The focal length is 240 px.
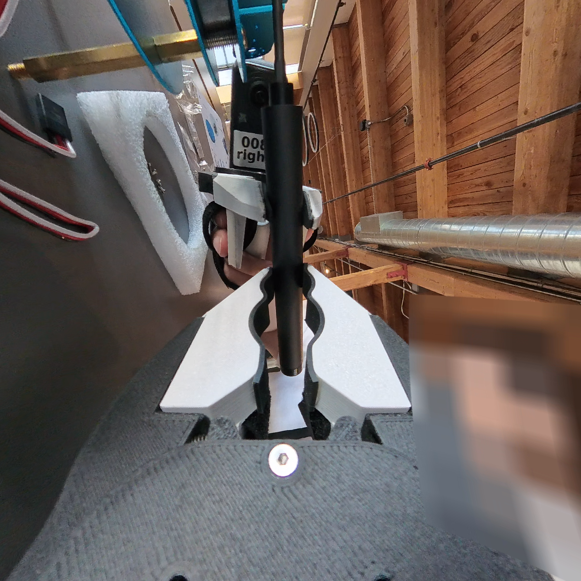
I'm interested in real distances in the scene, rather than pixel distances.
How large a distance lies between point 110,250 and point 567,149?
272.4 cm

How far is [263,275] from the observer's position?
12.2 cm

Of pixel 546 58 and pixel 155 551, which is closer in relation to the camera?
pixel 155 551

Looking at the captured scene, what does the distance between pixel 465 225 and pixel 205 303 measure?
2352 millimetres

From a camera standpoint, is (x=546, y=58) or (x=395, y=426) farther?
(x=546, y=58)

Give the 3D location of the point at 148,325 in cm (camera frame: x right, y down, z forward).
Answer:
(-7.6, 1.9, 13.0)

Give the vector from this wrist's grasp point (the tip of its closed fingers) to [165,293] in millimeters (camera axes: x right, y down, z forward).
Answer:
(-80, 16, 4)

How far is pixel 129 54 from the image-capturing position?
84 mm

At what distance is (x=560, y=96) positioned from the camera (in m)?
1.592

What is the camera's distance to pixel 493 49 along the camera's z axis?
2082 millimetres

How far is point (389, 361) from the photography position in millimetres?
76

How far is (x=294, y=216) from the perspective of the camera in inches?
4.42

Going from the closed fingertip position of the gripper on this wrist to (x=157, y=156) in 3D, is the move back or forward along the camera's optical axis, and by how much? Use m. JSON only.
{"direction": "forward", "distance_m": 0.038}

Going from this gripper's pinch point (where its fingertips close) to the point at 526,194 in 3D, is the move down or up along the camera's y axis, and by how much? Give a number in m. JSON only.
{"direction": "up", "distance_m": 0.684}

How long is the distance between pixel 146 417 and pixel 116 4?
11.1 cm

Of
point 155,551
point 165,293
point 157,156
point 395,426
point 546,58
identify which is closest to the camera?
point 155,551

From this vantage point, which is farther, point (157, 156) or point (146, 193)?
point (157, 156)

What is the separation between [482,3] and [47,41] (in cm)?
354.4

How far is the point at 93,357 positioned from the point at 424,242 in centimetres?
279.0

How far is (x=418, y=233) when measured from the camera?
2.509 m

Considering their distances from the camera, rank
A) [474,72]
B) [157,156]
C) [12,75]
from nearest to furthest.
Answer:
[12,75], [157,156], [474,72]

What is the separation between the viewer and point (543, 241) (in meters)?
1.385

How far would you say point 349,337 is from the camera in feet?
0.278

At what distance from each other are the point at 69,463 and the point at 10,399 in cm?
2.7

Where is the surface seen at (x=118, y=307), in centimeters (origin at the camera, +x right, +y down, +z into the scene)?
(-7.7, 0.8, 10.9)

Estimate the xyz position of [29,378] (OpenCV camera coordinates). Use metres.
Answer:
(-0.072, 0.024, 0.067)

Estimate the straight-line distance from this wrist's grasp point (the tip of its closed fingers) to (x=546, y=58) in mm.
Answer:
2588
